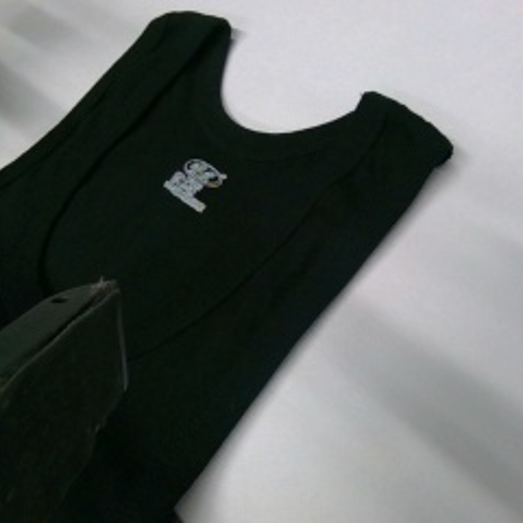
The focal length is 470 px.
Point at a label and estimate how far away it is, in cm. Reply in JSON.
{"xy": [195, 184], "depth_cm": 22.9}
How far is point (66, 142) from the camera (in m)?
0.268
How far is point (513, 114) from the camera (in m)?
0.206
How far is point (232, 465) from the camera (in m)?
0.169
